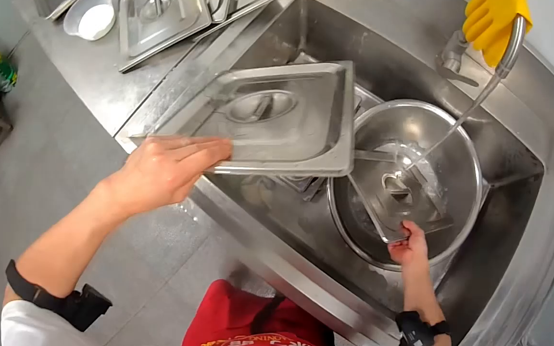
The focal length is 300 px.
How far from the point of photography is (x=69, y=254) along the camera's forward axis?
242 millimetres

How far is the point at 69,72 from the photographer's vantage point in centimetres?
65.2

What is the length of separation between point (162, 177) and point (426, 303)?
450 mm

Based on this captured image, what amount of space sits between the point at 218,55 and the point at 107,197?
0.480 metres

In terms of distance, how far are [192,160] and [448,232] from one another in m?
0.751

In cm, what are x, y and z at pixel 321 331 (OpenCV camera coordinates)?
(9.5, 32.2, 52.9)

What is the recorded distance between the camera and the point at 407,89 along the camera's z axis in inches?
29.47

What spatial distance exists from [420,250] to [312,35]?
680 millimetres

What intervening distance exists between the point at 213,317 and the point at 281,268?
211mm

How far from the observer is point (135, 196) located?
264mm

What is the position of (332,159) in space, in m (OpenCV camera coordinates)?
(0.050, -0.011, 0.262)

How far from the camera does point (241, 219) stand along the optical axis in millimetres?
560

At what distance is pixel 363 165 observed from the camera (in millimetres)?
809

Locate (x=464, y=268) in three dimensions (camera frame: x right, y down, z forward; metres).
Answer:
(0.552, 0.303, 0.714)

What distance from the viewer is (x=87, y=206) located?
0.263 m

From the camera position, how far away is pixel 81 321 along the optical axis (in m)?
0.255

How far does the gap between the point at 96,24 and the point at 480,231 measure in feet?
4.189

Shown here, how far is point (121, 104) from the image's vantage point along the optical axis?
1.991 ft
